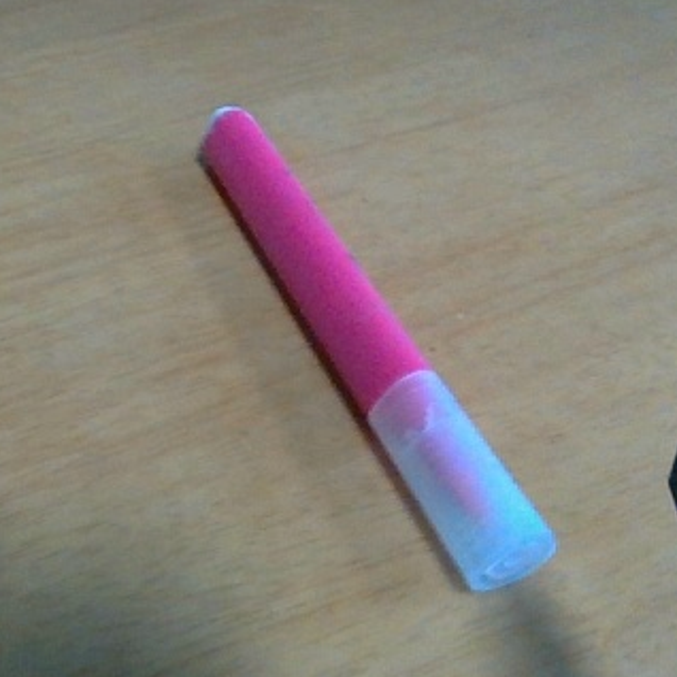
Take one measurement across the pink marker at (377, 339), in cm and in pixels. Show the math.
Physical size ~ 1.5 cm
Edge pixels: (334, 368), (401, 323)
Size in the image = sqrt((401 - 334)**2 + (368 - 323)**2) = 81 px
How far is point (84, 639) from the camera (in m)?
0.130
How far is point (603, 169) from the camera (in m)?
0.224
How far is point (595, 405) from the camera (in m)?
0.165
